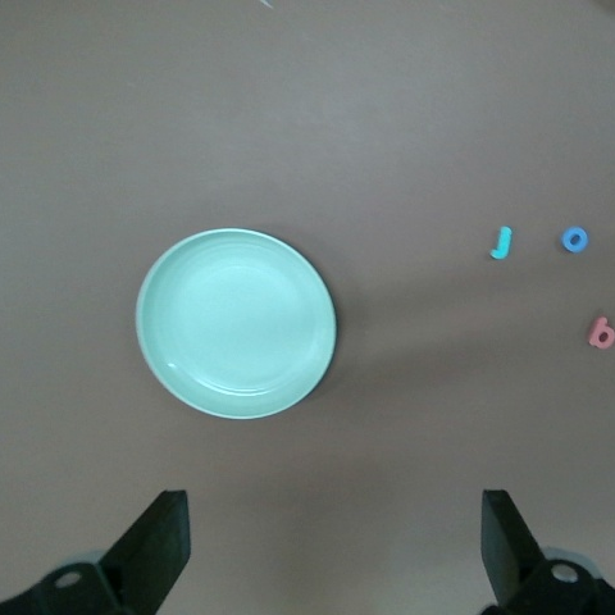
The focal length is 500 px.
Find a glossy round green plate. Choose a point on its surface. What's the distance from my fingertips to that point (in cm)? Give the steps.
Where the fingertips would meet: at (336, 500), depth: about 16.4 cm
Glossy round green plate: at (237, 314), depth: about 51.7 cm
Forward = object depth - fingertip depth = 51.7 - 16.4 = 35.3 cm
Right of the fingertips: about -12.5 cm
Down from the fingertips: about -6.1 cm
Distance = sqrt(forward^2 + right^2 + down^2) = sqrt(35.3^2 + (-12.5)^2 + (-6.1)^2) = 37.9 cm
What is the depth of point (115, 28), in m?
0.455
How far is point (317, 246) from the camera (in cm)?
50.7
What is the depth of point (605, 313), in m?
0.531
